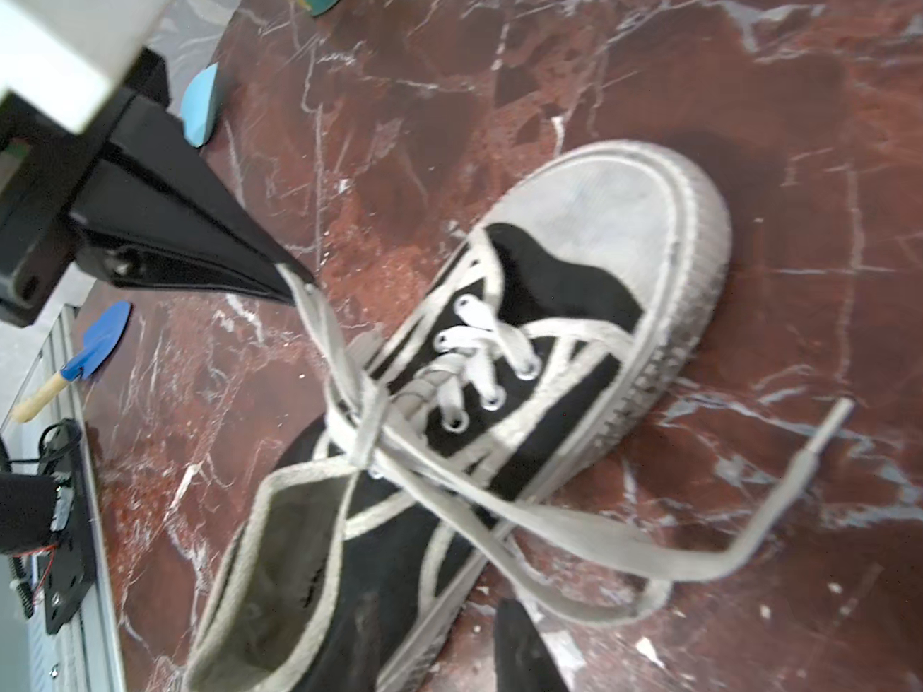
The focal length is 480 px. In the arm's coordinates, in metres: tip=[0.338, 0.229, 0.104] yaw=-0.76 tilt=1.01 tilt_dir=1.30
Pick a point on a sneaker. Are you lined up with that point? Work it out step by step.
Sneaker: pixel (543, 344)
Spot straight below the gripper: (592, 586)
Offset right in the image ≈ 0.009 m (measured in the arm's xy plane; from this camera angle, the point appears left of the landing spot)
Offset up in the image ≈ 0.069 m
Image right, in the arm's axes = (cos(yaw), sin(yaw)) = (cos(-0.76), sin(-0.76)) = (0.725, -0.689)
Image up, in the arm's axes = (-sin(yaw), cos(yaw)) = (0.689, 0.725)
Move = offset right * image right + offset up * image up = 0.009 * (0.725, -0.689) + 0.069 * (0.689, 0.725) = (0.054, 0.044) m
New position = tip + move = (0.338, 0.229) + (0.054, 0.044) = (0.392, 0.273) m
Length of the move = sqrt(0.054^2 + 0.044^2) = 0.070 m
Lined up (within 0.02 m)? 0.070 >= 0.02, so no
